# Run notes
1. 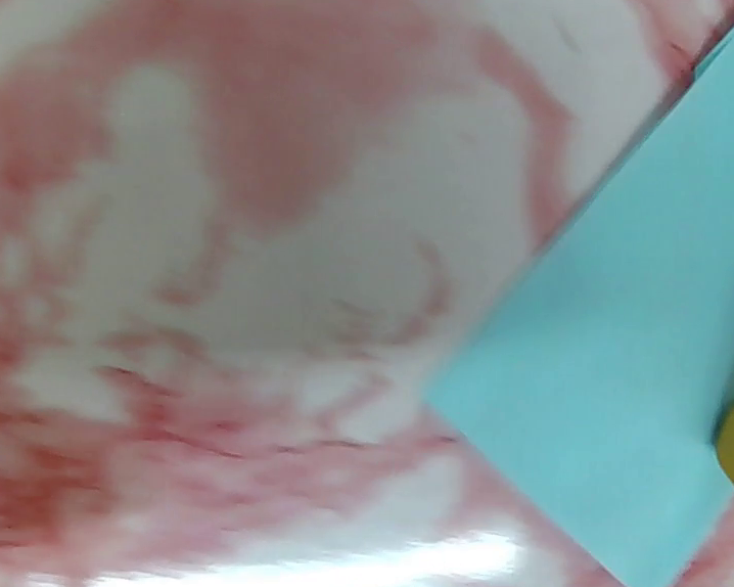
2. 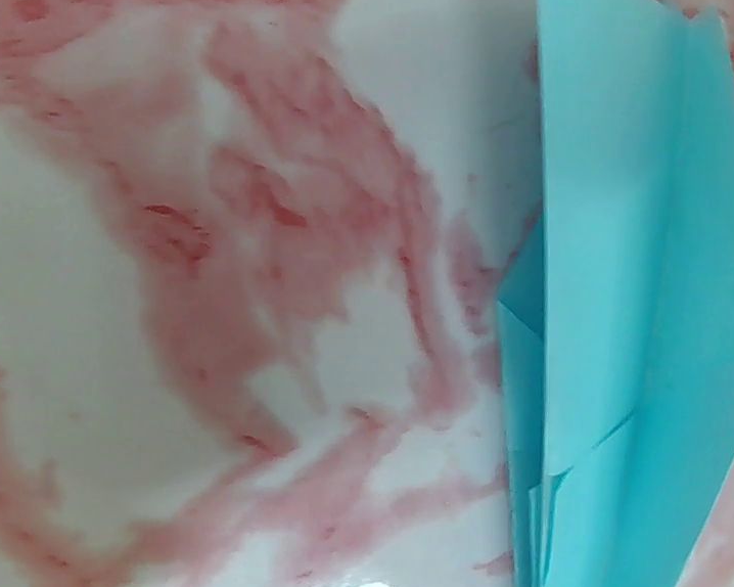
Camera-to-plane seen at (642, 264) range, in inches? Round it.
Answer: 6 inches
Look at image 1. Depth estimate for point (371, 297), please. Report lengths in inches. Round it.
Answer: 5 inches
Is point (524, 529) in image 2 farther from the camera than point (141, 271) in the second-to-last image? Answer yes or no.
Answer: Yes
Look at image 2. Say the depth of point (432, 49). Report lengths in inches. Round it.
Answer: 5 inches
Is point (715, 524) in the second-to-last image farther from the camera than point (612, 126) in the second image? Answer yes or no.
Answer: Yes
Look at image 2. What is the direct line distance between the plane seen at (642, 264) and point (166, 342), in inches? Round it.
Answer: 4 inches
